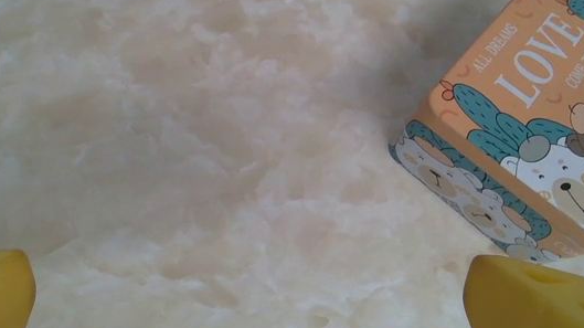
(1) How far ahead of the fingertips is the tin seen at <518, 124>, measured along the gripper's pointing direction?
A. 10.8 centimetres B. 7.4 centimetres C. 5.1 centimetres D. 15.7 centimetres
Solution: D. 15.7 centimetres
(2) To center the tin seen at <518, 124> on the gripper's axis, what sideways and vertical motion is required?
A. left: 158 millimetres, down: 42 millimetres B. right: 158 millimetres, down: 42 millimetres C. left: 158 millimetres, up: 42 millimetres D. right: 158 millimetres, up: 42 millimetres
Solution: B. right: 158 millimetres, down: 42 millimetres
